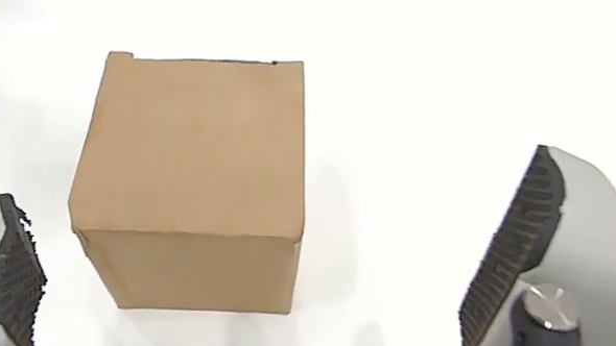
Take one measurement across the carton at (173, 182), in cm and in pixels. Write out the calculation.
Real size ≈ 7.9 cm
Endpoints: (73, 177), (304, 189)
Apparent size = √((304 - 73)² + (189 - 177)²) = 231 px
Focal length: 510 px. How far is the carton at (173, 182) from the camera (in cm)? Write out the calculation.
Distance from the camera = focal length · real size / apparent size = 510 · 7.9 / 231 = 17.4 cm
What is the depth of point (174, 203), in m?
0.17
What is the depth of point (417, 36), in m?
0.35
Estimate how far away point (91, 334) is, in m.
0.23
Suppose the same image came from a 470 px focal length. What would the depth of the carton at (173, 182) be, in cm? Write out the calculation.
Distance from the camera = focal length · real size / apparent size = 470 · 7.9 / 231 = 16.1 cm
